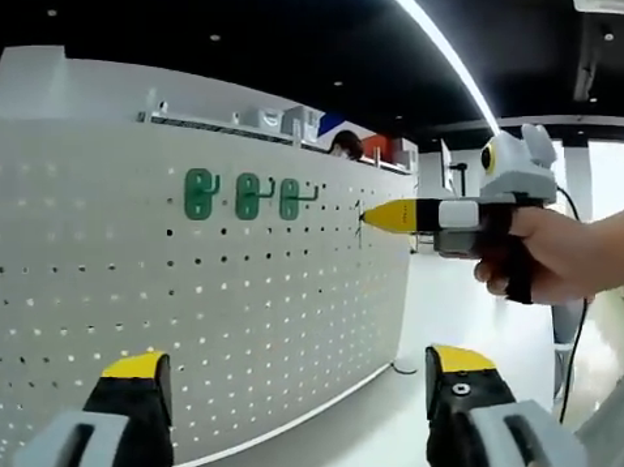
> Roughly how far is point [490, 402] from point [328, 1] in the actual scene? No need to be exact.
2.6 m.
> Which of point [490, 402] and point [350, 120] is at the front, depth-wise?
Point [490, 402].
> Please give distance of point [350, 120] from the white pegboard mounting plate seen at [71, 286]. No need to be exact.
4.4 m.
